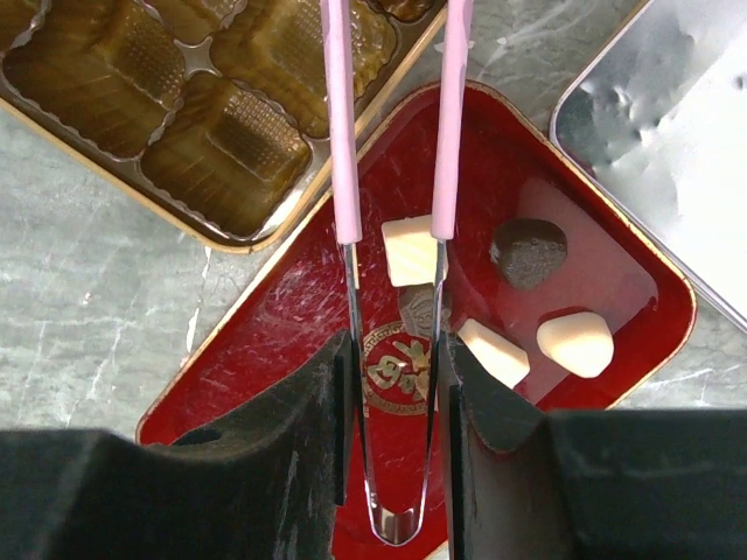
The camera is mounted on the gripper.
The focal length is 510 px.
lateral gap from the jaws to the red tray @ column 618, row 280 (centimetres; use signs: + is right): 9.9
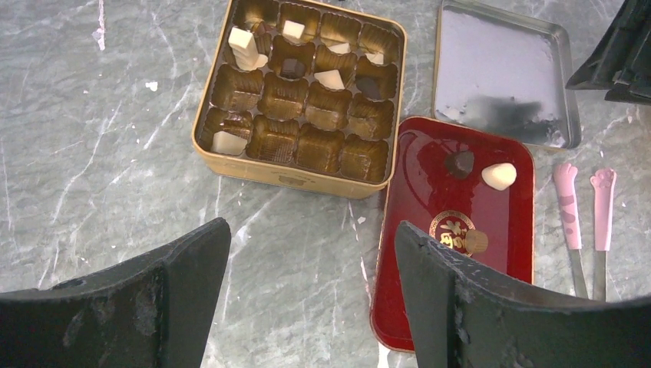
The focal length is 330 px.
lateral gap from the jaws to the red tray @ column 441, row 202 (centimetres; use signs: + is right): 13.3
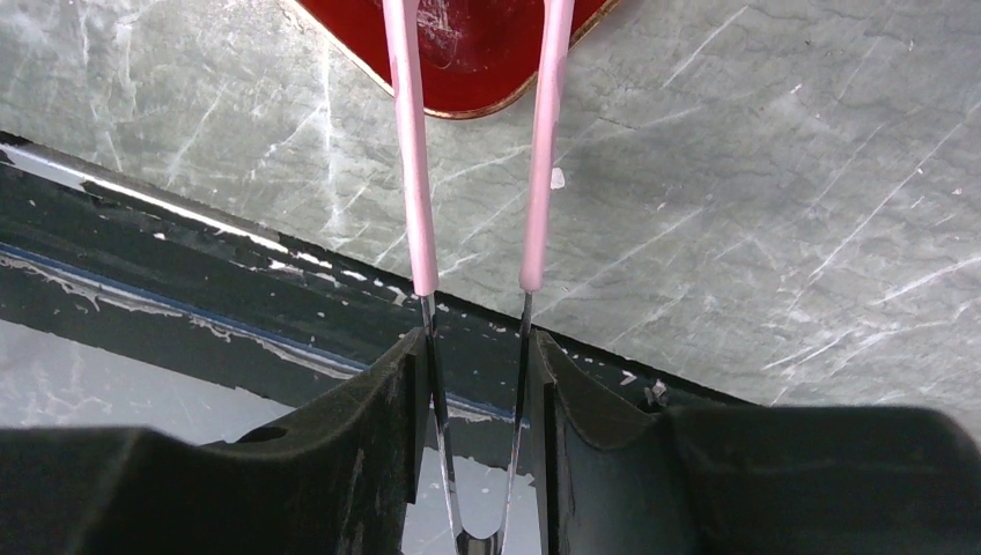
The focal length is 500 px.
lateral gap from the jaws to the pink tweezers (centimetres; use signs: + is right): -1.7
